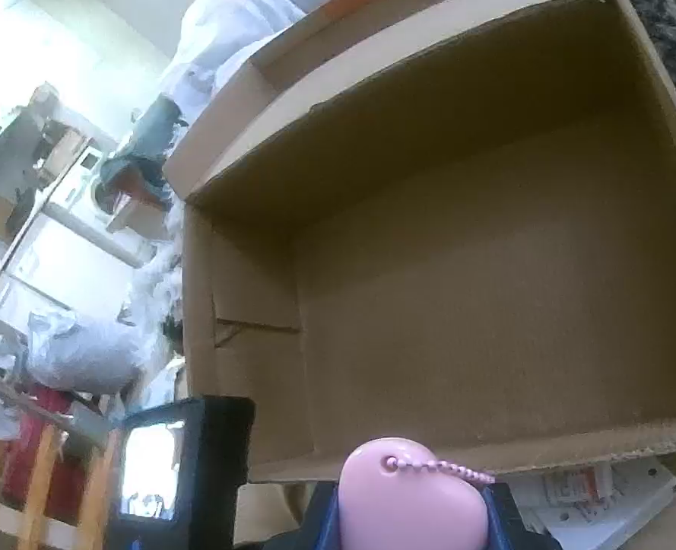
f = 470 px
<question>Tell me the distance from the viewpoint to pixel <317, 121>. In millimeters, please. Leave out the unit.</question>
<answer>242</answer>
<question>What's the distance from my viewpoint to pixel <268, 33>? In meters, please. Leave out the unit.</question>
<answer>0.651</answer>
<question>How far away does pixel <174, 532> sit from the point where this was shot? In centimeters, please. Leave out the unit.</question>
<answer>14.8</answer>
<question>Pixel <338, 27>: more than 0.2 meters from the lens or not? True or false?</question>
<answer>True.</answer>
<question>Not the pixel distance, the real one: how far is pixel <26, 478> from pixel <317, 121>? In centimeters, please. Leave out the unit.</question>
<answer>179.7</answer>
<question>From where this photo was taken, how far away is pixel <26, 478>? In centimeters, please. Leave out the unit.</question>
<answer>135.5</answer>
